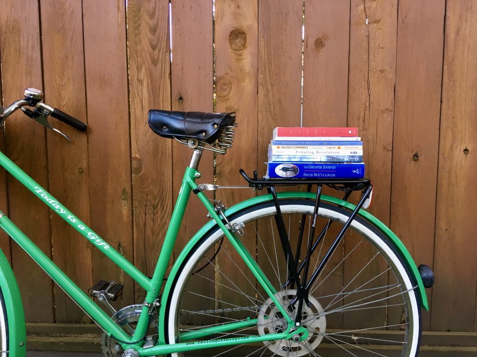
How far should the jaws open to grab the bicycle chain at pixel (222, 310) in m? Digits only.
0.008
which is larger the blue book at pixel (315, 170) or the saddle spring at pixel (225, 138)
blue book
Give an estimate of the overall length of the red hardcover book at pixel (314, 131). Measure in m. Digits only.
0.205
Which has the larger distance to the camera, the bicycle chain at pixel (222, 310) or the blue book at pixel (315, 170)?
bicycle chain
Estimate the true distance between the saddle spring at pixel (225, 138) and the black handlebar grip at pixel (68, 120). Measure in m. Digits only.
0.453
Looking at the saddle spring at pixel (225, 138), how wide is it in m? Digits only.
0.038
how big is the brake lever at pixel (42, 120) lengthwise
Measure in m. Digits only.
0.156
